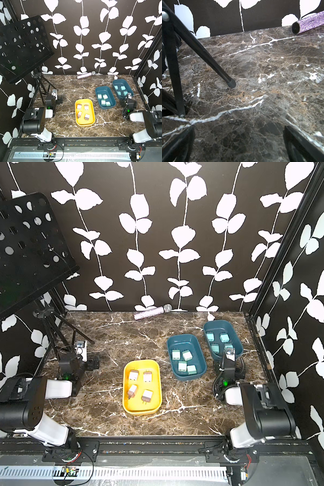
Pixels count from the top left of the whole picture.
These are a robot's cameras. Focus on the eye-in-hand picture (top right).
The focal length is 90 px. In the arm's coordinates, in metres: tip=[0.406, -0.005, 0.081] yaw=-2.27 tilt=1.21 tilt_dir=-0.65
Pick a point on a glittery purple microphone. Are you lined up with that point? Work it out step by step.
Glittery purple microphone: at (320, 18)
Spot straight below the gripper: (243, 142)
Error right in the picture ≈ 0.268 m
Error up in the picture ≈ 0.308 m
Picture right, in the arm's axes = (cos(yaw), sin(yaw)) = (cos(-2.27), sin(-2.27)) = (-0.644, -0.765)
Picture up, in the arm's axes = (-sin(yaw), cos(yaw)) = (0.765, -0.644)
Move = error right × picture right + error up × picture up = 0.268 × (-0.644, -0.765) + 0.308 × (0.765, -0.644) = (0.063, -0.403) m
Target = tip + move = (0.406, -0.005) + (0.063, -0.403) = (0.469, -0.408) m
Distance to move = √(0.063² + (-0.403)²) = 0.408 m
Lined up (within 0.02 m)? 0.408 ≥ 0.02, so no
